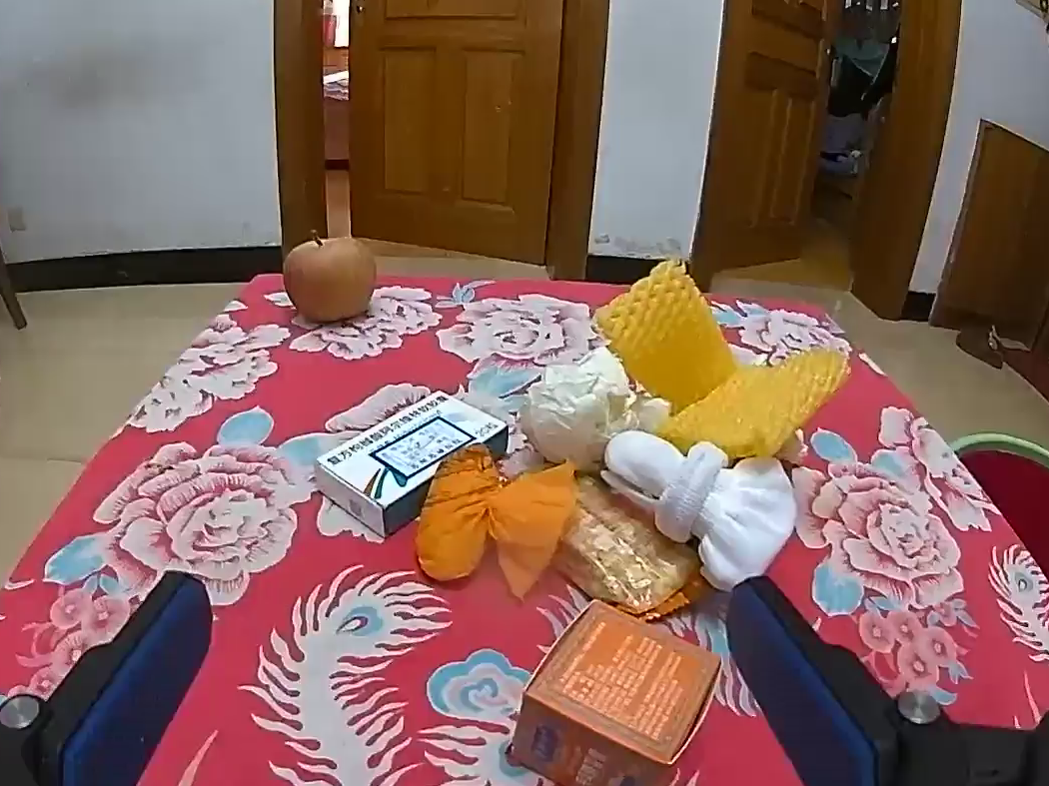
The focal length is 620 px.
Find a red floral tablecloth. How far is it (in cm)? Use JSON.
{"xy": [242, 541], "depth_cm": 25.9}
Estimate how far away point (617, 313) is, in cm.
28.9
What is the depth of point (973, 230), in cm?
176.2
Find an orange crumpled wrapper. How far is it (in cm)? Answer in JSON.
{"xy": [492, 521], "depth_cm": 24.5}
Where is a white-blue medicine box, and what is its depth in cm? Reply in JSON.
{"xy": [412, 461], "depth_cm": 28.5}
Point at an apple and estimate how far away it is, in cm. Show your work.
Location: (329, 277)
Edges: (285, 285), (376, 276)
Size in pixels = √((376 - 285)² + (285 - 276)²) = 91 px
True size ≈ 6.8 cm
Depth = focal length · true size / size in pixels = 620 · 6.8 / 91 = 46.3 cm
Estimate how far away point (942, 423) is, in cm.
139.2
